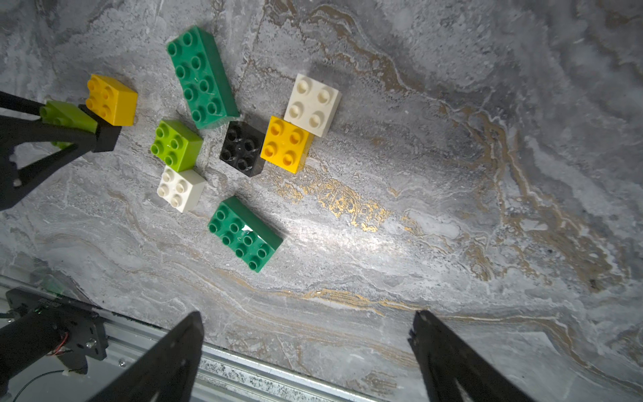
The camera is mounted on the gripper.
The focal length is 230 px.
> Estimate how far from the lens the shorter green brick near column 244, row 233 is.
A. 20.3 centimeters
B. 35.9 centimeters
A
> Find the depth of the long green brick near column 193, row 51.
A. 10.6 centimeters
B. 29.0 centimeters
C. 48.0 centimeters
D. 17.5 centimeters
D
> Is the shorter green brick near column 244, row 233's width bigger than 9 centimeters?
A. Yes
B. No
B
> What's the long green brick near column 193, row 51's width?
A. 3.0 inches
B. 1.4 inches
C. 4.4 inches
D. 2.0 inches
B
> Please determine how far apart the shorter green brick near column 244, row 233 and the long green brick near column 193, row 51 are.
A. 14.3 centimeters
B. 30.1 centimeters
A
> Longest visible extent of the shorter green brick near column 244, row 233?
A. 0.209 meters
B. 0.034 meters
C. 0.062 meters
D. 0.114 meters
C
